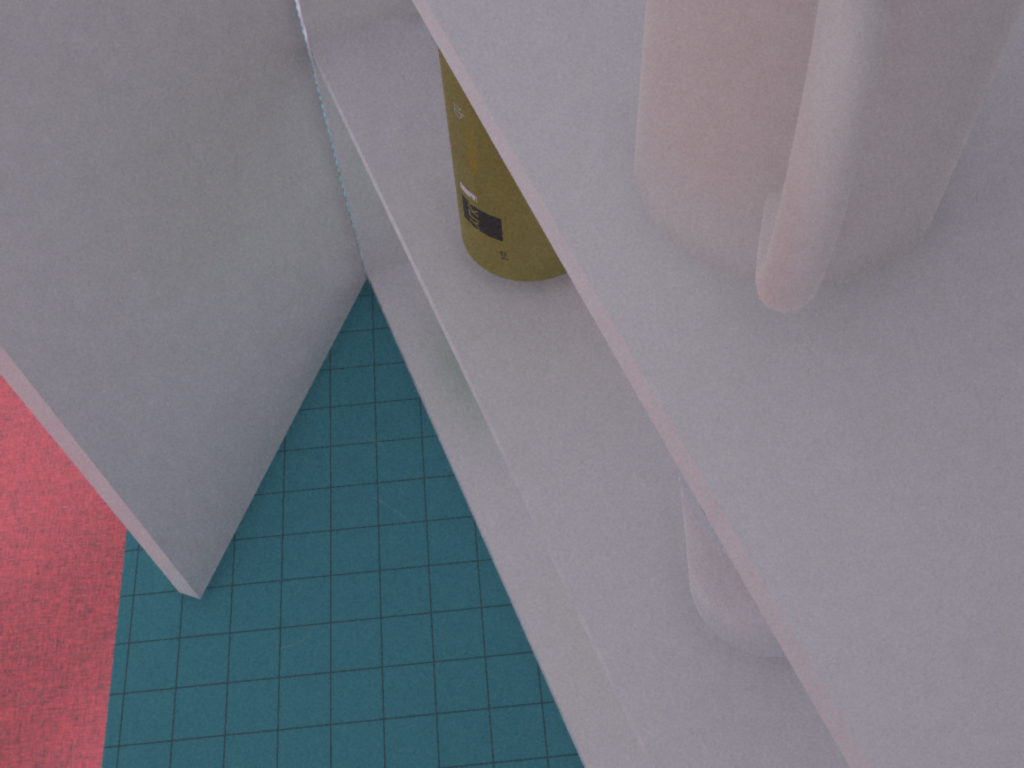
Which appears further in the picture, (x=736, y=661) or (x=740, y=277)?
(x=736, y=661)

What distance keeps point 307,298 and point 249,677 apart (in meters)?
0.225

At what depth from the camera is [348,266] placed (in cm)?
72.0

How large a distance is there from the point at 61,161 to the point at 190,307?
131 mm

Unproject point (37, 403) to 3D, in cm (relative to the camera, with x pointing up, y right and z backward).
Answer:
(-0.8, -19.6, -45.3)

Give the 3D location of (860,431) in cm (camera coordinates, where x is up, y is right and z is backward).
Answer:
(-0.9, 6.8, -21.5)

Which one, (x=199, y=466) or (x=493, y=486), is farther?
(x=493, y=486)

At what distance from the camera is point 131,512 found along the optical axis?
538mm

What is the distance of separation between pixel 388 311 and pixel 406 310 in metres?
0.012

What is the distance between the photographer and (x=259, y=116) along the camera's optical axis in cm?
55.5

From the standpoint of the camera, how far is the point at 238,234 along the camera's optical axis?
1.858 ft

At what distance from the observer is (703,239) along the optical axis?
0.233m

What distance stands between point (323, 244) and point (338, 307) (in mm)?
61

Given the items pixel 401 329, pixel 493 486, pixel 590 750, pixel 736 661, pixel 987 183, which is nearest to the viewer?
pixel 987 183

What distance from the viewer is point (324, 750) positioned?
1.941 ft

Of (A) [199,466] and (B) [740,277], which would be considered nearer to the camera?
(B) [740,277]

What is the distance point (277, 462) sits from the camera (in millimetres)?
686

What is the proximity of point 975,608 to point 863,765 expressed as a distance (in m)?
0.035

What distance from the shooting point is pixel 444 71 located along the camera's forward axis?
40.4cm

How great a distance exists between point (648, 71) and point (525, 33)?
0.230 feet

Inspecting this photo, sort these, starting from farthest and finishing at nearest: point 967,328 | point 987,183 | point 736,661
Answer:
point 736,661
point 987,183
point 967,328

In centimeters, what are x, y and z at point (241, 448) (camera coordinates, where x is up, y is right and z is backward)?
(-3.7, -15.7, -63.7)

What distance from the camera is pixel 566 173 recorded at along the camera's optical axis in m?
0.254
